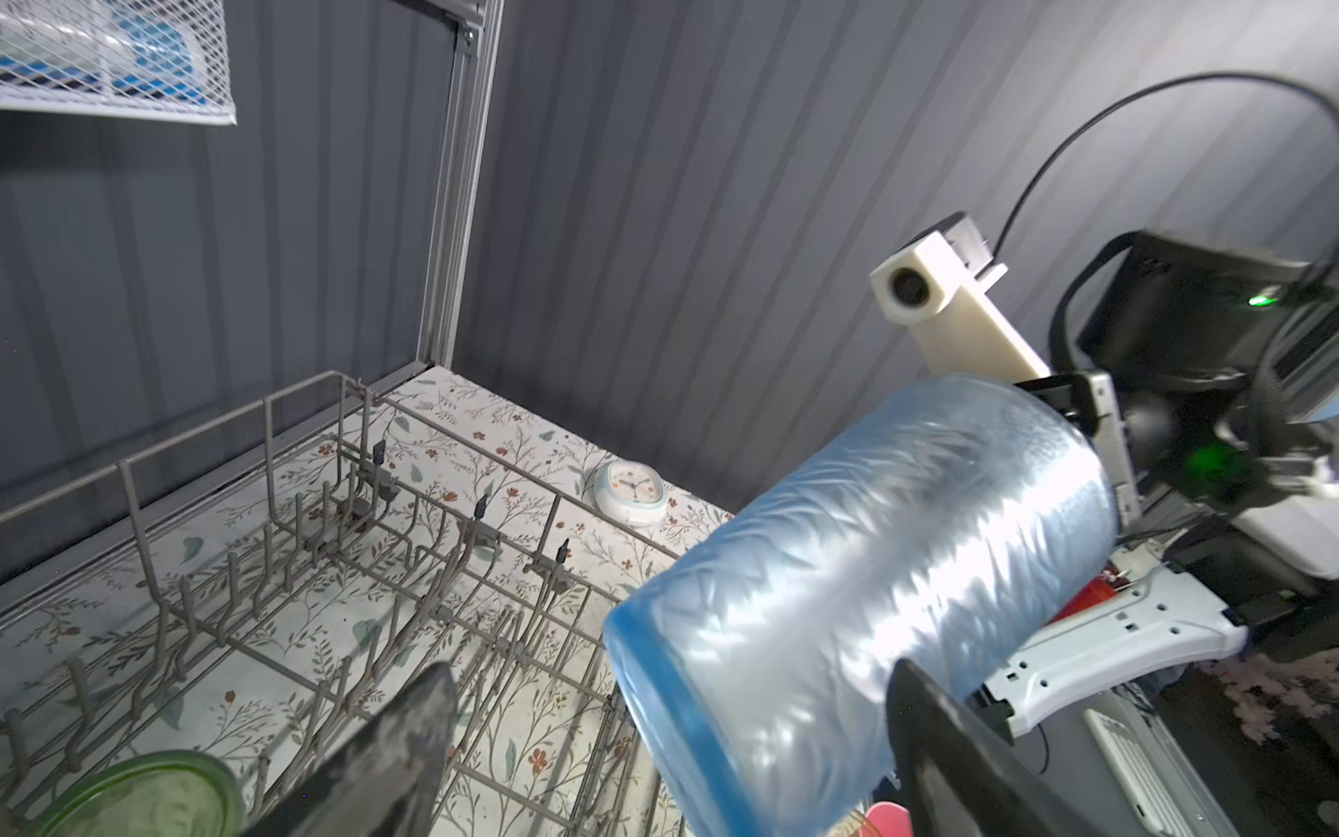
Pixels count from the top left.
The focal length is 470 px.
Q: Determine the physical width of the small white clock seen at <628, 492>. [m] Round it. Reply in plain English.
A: Measured across, the small white clock seen at <628, 492> comes to 0.11 metres.
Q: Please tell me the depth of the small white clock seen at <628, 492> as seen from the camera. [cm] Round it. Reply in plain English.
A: The distance between the lens and the small white clock seen at <628, 492> is 64 centimetres.
